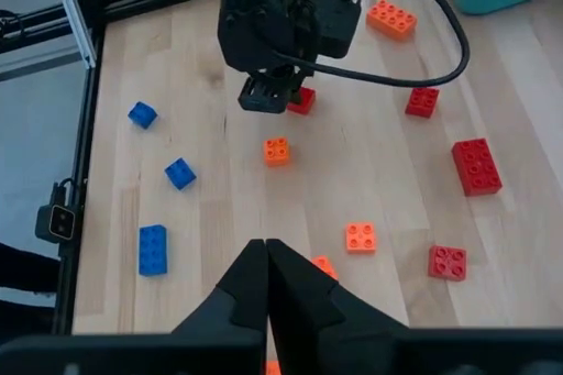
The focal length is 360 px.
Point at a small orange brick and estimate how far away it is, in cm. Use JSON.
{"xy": [275, 146], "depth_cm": 48.8}
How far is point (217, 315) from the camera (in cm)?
6.1
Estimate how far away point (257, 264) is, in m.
0.084
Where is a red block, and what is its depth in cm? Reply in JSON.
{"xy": [478, 175], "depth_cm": 40.6}
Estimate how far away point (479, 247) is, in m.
0.394
